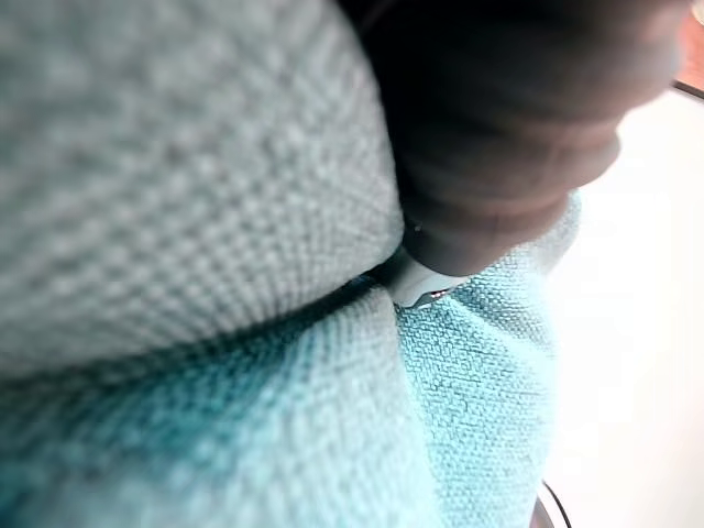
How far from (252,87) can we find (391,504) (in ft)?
0.234

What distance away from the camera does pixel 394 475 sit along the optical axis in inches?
2.59

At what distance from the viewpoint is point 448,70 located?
5.1 centimetres

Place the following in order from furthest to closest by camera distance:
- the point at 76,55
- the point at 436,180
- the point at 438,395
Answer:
1. the point at 438,395
2. the point at 436,180
3. the point at 76,55

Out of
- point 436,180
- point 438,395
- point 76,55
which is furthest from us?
point 438,395

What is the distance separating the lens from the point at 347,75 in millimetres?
48

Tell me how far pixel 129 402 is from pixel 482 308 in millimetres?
82

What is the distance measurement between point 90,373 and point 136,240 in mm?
21

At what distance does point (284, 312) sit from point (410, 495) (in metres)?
0.046

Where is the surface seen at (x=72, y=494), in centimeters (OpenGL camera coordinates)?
(-3.3, -2.6, -3.8)

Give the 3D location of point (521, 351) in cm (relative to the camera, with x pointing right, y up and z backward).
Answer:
(4.7, -2.3, -9.9)

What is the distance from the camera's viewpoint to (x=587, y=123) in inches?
2.12

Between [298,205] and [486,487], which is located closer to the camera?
[298,205]

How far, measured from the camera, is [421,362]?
8.4cm

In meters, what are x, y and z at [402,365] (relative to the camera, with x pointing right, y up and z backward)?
(0.010, -0.022, -0.080)

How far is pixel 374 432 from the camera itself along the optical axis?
6.5cm

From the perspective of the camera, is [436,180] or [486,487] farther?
[486,487]

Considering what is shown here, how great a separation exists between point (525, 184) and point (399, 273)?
0.103 ft

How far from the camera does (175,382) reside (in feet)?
0.167

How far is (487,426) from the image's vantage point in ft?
0.293

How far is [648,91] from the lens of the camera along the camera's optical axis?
52mm

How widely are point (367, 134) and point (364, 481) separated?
5.9 centimetres
